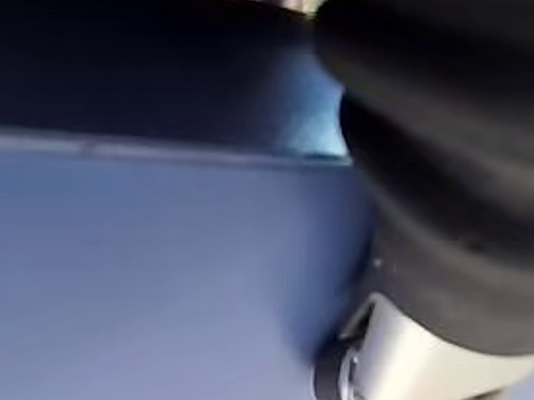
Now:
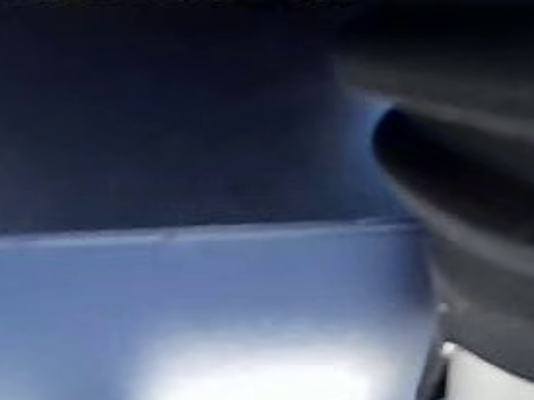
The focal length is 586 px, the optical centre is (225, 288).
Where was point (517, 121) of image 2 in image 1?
on the gripper
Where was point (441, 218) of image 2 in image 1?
on the gripper
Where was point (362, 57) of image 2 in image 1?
on the gripper
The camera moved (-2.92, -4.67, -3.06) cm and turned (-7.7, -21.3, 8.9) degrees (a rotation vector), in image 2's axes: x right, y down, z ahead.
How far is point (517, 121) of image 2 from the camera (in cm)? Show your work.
Match in image 1: it moves with the camera, so can't triangulate
Depth by eye ≈ 4.8 cm
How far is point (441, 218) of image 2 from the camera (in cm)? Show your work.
Match in image 1: it moves with the camera, so can't triangulate
Depth by eye ≈ 6.0 cm
